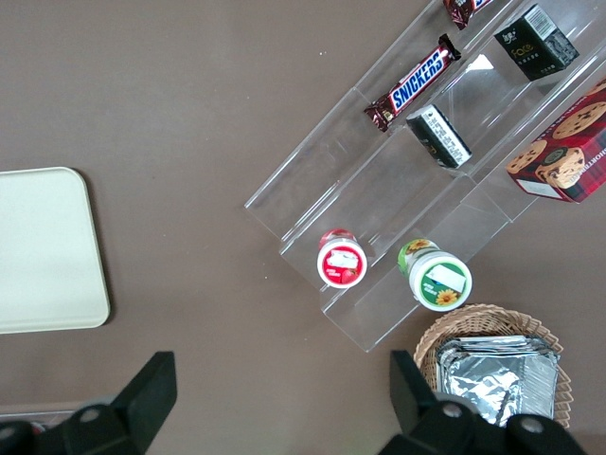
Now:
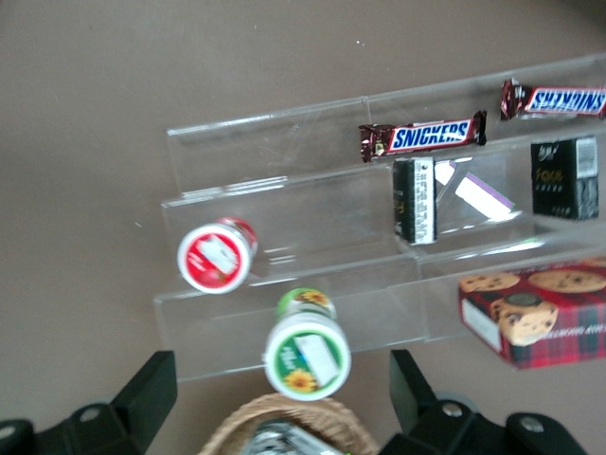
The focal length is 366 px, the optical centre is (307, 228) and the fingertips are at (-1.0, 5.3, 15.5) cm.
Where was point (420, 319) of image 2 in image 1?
[498, 210]
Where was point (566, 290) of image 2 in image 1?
[581, 129]
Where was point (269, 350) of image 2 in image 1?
[416, 291]
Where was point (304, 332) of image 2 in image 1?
[429, 268]
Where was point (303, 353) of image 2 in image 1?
[437, 280]
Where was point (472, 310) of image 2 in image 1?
[527, 182]
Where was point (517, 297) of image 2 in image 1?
[549, 157]
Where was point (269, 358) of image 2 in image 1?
[419, 296]
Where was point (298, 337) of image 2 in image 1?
[428, 273]
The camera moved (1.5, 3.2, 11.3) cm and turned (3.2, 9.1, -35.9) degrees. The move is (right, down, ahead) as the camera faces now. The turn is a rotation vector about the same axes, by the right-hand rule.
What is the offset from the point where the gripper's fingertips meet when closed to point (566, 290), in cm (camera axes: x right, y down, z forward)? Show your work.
Match in image 1: (581, 129)
Lens distortion: small
Without the rotation = (581, 129) rotated by (-3.2, -9.1, 35.9) degrees = (501, 302)
Parallax in x = 501 − 566 = -65 px
Pixels from centre = 501 − 307 = 194 px
Depth = (focal length × move right − pixels from centre × move ahead) ÷ parallax = (366 × 1.5 − 194 × 11.3) ÷ (-65) = (549 − 2192.2) ÷ (-65) = -1643.2 ÷ (-65) = 25.3 cm
Right of the camera ≈ 18.2 cm
Down from the camera ≈ 4.4 cm
Offset = (right, down, depth) − fingertips = (18.2, 4.4, 25.3) − (-1.0, 5.3, 15.5) = (19.2, -0.9, 9.8) cm
Between the fingers? no
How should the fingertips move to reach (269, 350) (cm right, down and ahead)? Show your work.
Match in image 1: (416, 291)
Lens distortion: small
Without the rotation = (416, 291) rotated by (-3.2, -9.1, 35.9) degrees = (297, 344)
Parallax in x = 297 − 269 = 28 px
Pixels from centre = 297 − 307 = -10 px
Depth = (focal length × move right − pixels from centre × move ahead) ÷ parallax = (366 × 1.5 − (-10) × 11.3) ÷ 28 = (549 − (-113)) ÷ 28 = 662 ÷ 28 = 23.6 cm
Right of the camera = (x − centre x) × depth ÷ focal length = (269 − 307) × 23.6 ÷ 366 = -2.5 cm
Down from the camera = (y − centre y) × depth ÷ focal length = (350 − 228) × 23.6 ÷ 366 = 7.9 cm
Offset = (right, down, depth) − fingertips = (-2.5, 7.9, 23.6) − (-1.0, 5.3, 15.5) = (-1.5, 2.6, 8.1) cm
Between the fingers? no
